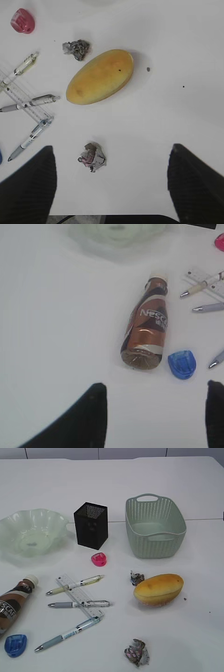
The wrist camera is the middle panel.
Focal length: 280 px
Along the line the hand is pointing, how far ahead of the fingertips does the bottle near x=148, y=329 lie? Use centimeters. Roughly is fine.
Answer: It's 26 cm.
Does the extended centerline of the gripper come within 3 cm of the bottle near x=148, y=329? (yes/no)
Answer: no
